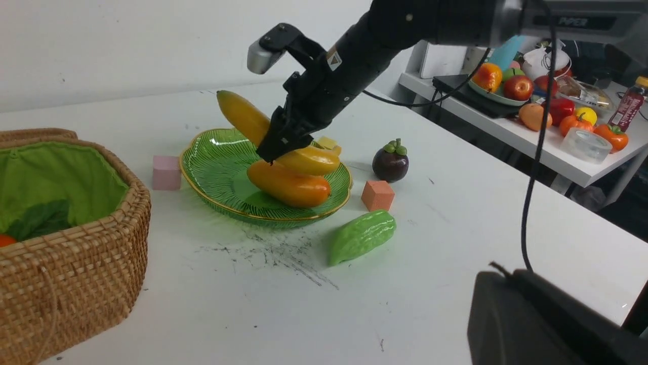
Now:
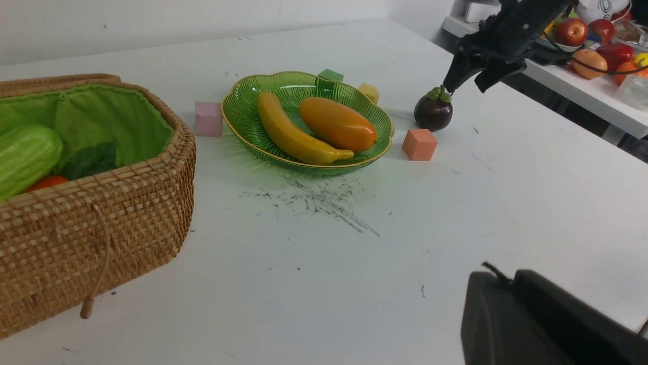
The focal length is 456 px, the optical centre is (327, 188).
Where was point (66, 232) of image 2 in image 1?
[9, 296]
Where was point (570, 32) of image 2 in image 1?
[517, 88]
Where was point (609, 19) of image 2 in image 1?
[552, 76]
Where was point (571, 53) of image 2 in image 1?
[519, 107]
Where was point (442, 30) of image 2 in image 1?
[399, 85]
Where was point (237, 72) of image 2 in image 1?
[197, 125]
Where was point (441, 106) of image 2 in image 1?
[397, 159]
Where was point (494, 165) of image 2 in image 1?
[449, 215]
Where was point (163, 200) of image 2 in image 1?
[115, 260]
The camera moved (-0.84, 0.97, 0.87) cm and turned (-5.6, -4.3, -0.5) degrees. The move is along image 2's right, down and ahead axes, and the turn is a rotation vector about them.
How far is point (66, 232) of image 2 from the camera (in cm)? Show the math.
In image 1: (9, 296)
Lens distortion: small
With the camera's turn undone = (9, 296) rotated by (5.6, 4.3, 0.5) degrees = (62, 243)
Disparity in y = 243 - 232 = 11 px
Pixels from centre = 243 - 188 = 55 px
Depth = (focal length * move down - pixels from centre * move ahead) / disparity = (456 * 0.97 - 55 * 0.87) / 11 = (442.32 - 47.85) / 11 = 394.47 / 11 = 35.9 cm
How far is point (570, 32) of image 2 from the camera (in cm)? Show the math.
In image 1: (517, 88)
Lens distortion: small
With the camera's turn undone = (517, 88) rotated by (5.6, 4.3, 0.5) degrees = (566, 37)
Disparity in y = 37 - 32 = 5 px, too small to triangulate
Depth by eye ≈ 115.8 cm
